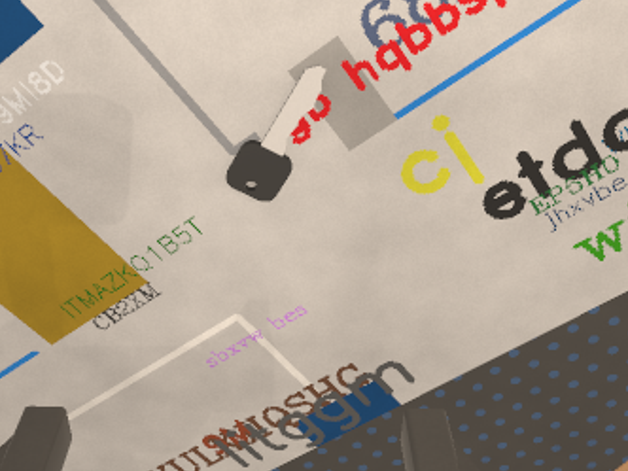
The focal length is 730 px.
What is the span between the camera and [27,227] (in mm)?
256

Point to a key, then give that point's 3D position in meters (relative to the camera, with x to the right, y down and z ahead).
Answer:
(269, 152), at (-0.015, -0.028, 0.240)

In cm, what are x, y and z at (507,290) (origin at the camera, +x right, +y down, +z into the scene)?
(7.4, 2.1, 28.1)

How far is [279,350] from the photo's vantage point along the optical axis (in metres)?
0.293

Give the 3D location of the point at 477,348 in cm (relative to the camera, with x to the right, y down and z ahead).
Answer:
(6.7, 4.6, 29.7)

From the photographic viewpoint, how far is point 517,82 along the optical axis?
23.4 cm

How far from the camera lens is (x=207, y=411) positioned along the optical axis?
1.020 ft

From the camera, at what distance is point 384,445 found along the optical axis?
328 mm

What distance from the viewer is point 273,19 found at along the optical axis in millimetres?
219

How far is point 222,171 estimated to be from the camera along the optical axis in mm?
247

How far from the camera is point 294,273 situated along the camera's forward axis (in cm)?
27.2
